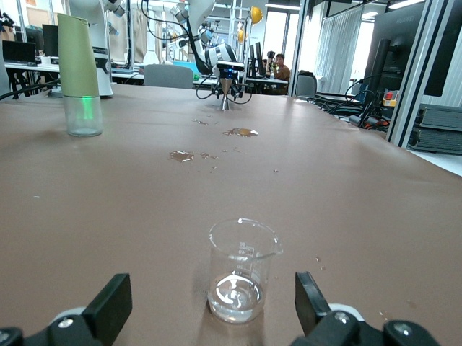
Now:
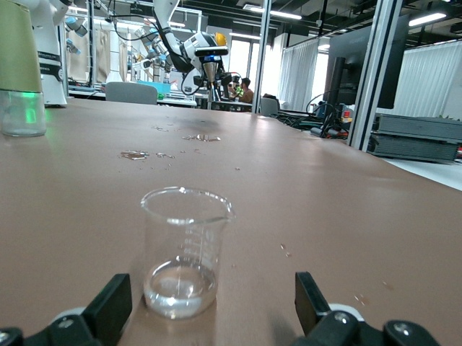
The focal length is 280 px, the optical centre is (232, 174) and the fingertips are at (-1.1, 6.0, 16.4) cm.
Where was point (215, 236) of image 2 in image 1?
[264, 262]
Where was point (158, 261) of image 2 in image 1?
[218, 275]
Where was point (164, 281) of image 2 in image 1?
[223, 292]
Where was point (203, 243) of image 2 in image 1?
[253, 262]
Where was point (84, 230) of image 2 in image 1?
[151, 237]
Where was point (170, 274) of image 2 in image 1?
[227, 286]
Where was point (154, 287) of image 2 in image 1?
[216, 297]
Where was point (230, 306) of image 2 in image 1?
[274, 314]
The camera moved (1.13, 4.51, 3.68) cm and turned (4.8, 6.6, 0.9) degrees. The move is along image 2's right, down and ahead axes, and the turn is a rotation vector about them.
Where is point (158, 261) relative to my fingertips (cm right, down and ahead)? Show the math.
Same point in image 1: (218, 275)
Lens distortion: small
With the camera's turn undone = (218, 275) rotated by (-4.8, -6.6, -0.9) degrees = (186, 304)
Disparity in y = 304 - 261 = 43 px
Pixels from centre = 304 - 174 = 130 px
Depth = (focal length * move down - pixels from centre * move ahead) / disparity = (280 * 4.51 - 130 * 3.68) / 43 = (1262.8 - 478.4) / 43 = 784.4 / 43 = 18.2 cm
Right of the camera = (x - centre x) * depth / focal length = (158 - 232) * 18.2 / 280 = -4.8 cm
Down from the camera = (y - centre y) * depth / focal length = (261 - 174) * 18.2 / 280 = 5.7 cm
From the fingertips = (right, down, depth) - fingertips = (-4.8, 5.7, 18.2) - (-1.1, 6.0, 16.4) = (-3.7, -0.3, 1.8) cm
Between the fingers? no
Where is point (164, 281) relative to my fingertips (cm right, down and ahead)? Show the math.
Same point in image 1: (223, 292)
Lens distortion: small
With the camera's turn undone = (223, 292) rotated by (-4.8, -6.6, -0.9) degrees = (192, 323)
Disparity in y = 323 - 281 = 42 px
Pixels from centre = 323 - 174 = 149 px
Depth = (focal length * move down - pixels from centre * move ahead) / disparity = (280 * 4.51 - 149 * 3.68) / 42 = (1262.8 - 548.32) / 42 = 714.48 / 42 = 17.0 cm
Right of the camera = (x - centre x) * depth / focal length = (164 - 232) * 17.0 / 280 = -4.1 cm
Down from the camera = (y - centre y) * depth / focal length = (281 - 174) * 17.0 / 280 = 6.5 cm
From the fingertips = (right, down, depth) - fingertips = (-4.1, 6.5, 17.0) - (-1.1, 6.0, 16.4) = (-3.0, 0.5, 0.6) cm
Between the fingers? maybe
